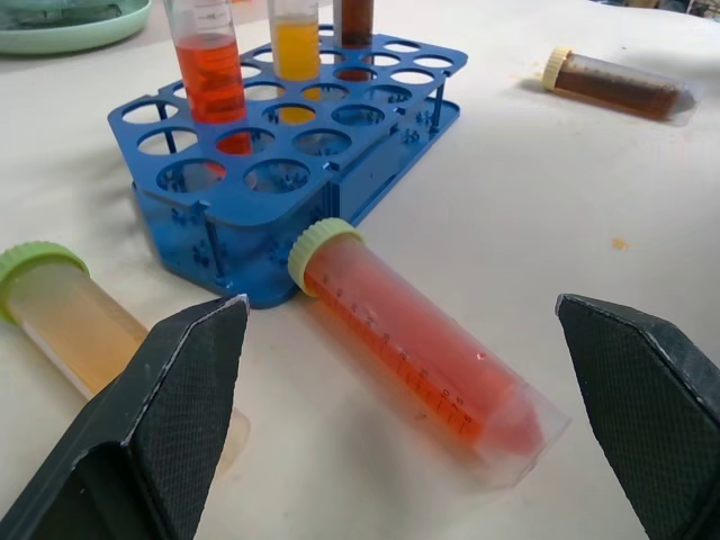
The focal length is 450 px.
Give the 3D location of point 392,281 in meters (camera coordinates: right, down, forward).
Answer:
(0.011, 0.004, 0.172)

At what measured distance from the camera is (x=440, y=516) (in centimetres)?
12.7

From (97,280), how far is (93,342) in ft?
0.20

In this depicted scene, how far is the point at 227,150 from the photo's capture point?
0.22 m

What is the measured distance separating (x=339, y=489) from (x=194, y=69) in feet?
0.63

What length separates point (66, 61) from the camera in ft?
1.36

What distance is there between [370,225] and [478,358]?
107mm

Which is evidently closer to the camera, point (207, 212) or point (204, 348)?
point (204, 348)

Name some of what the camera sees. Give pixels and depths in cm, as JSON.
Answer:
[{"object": "red tube", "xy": [415, 352], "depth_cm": 15.2}, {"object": "blue rack", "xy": [224, 243], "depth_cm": 19.7}]

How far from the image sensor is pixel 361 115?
9.59 inches

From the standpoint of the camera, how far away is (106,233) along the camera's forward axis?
223 millimetres

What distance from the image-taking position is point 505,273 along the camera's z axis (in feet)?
0.67

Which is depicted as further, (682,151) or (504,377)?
(682,151)

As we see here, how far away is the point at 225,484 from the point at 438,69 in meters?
0.27

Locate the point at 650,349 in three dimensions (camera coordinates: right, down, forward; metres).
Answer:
(0.045, 0.012, 0.069)

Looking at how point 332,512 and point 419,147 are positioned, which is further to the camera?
point 419,147

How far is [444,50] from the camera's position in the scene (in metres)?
0.32

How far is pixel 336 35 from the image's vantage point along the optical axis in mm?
310
